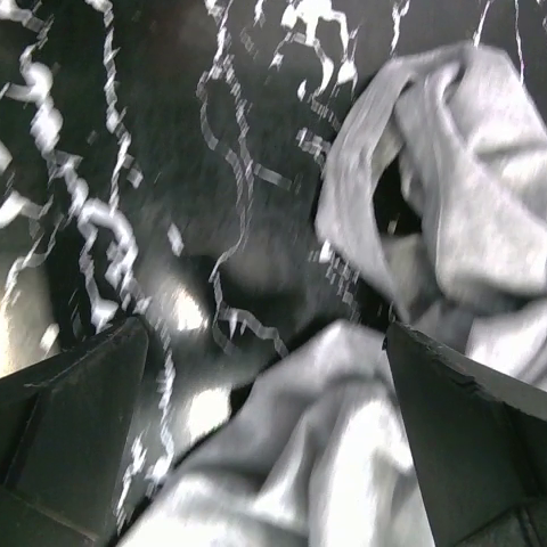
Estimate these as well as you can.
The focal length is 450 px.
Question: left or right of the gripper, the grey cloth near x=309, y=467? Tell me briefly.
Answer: Going by the photo, right.

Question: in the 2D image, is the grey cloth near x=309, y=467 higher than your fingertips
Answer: No.

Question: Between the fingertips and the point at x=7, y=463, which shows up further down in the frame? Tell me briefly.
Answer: In the frame, the point at x=7, y=463 appears further down.

